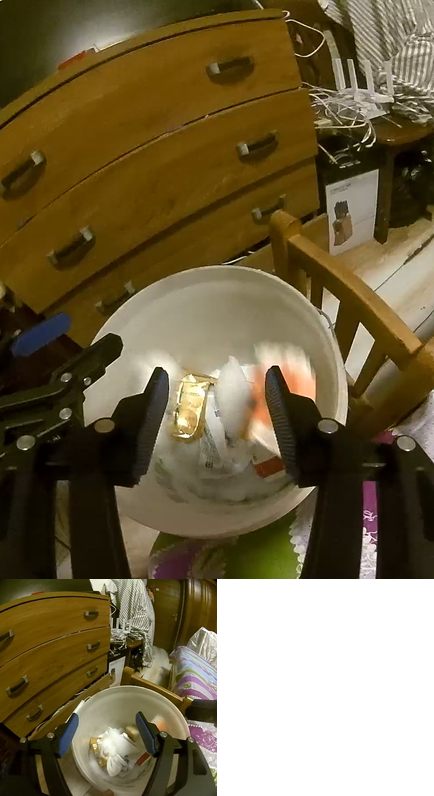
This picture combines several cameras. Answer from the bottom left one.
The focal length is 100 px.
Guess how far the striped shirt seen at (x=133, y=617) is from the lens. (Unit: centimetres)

95 cm

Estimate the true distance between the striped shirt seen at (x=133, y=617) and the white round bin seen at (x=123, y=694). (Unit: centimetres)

109 cm

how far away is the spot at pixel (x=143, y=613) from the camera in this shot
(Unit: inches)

35 in

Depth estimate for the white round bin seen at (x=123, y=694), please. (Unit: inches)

10 in

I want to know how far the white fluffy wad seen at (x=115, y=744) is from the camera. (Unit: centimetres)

28 cm

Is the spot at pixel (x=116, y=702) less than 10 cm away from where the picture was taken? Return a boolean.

false

